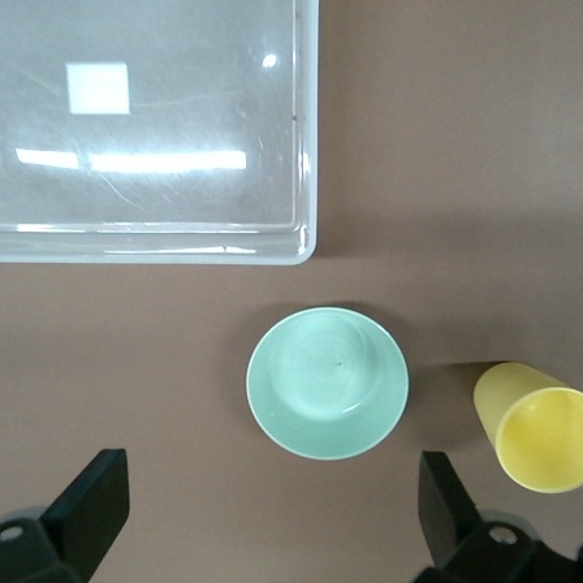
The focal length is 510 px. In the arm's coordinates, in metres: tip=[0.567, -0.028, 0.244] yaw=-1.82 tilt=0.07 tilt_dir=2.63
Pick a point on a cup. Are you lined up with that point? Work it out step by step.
Cup: pixel (551, 433)
Where the gripper would land: (297, 319)
Gap right in the image ≈ 0.192 m
Gap up in the image ≈ -0.083 m
Image right, in the arm's axes = (cos(yaw), sin(yaw)) = (cos(-1.82), sin(-1.82)) = (-0.247, -0.969)
Image up, in the arm's axes = (-sin(yaw), cos(yaw)) = (0.969, -0.247)
Move = gap right * image right + gap up * image up = 0.192 * (-0.247, -0.969) + (-0.083) * (0.969, -0.247) = (-0.128, -0.166) m
New position = tip + move = (0.567, -0.028) + (-0.128, -0.166) = (0.439, -0.194) m
Distance to move = sqrt((-0.128)^2 + (-0.166)^2) = 0.210 m
Lined up (within 0.02 m)? 0.210 >= 0.02, so no
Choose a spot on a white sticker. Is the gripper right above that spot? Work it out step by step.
White sticker: pixel (99, 86)
Where the gripper would land: (297, 319)
Gap right in the image ≈ -0.147 m
Gap up in the image ≈ 0.182 m
Image right, in the arm's axes = (cos(yaw), sin(yaw)) = (cos(-1.82), sin(-1.82)) = (-0.247, -0.969)
Image up, in the arm's axes = (-sin(yaw), cos(yaw)) = (0.969, -0.247)
Move = gap right * image right + gap up * image up = -0.147 * (-0.247, -0.969) + 0.182 * (0.969, -0.247) = (0.213, 0.097) m
New position = tip + move = (0.567, -0.028) + (0.213, 0.097) = (0.780, 0.069) m
Distance to move = sqrt(0.213^2 + 0.097^2) = 0.234 m
Lined up (within 0.02 m)? 0.234 >= 0.02, so no
